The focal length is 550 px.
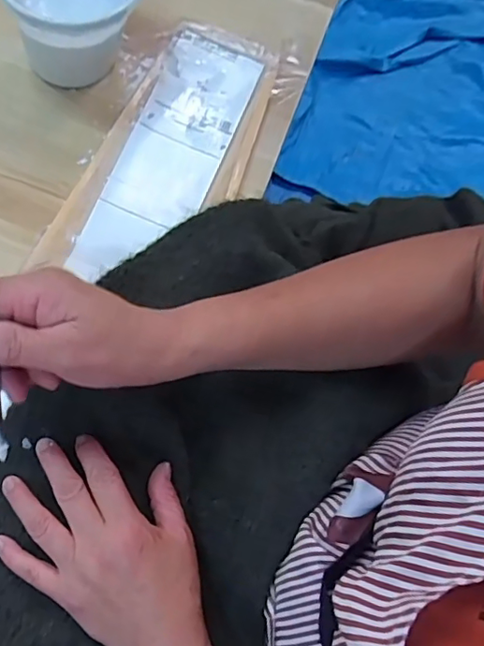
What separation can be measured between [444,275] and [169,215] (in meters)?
0.200

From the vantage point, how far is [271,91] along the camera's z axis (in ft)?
1.750

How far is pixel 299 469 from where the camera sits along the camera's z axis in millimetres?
364

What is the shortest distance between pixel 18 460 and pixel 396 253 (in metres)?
0.280

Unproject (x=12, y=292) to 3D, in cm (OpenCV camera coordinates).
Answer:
(-12.5, -1.5, 28.7)

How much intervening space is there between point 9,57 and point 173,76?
0.139 m

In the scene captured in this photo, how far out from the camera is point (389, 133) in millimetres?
1490

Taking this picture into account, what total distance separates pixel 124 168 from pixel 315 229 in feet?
2.218

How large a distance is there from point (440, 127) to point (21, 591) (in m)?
1.440

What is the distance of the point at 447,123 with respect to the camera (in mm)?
1518

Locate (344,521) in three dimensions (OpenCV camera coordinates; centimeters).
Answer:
(5.8, 12.4, 34.2)

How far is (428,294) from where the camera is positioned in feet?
1.244

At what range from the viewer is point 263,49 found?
0.548 meters

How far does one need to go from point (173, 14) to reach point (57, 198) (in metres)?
0.197

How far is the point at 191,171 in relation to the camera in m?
0.483

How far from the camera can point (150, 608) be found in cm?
30.5

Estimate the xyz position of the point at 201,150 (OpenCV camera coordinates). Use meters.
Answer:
(-0.043, -0.131, 0.494)

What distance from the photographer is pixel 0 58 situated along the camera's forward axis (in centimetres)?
48.7
